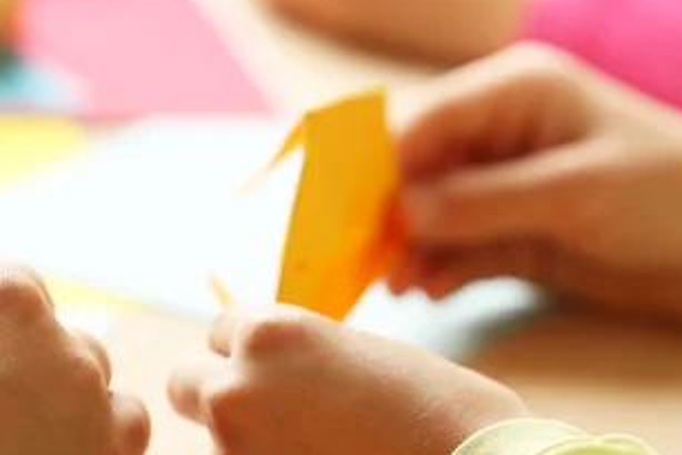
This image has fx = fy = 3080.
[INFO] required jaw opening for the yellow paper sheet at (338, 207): 35 millimetres
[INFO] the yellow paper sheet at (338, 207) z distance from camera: 774 millimetres
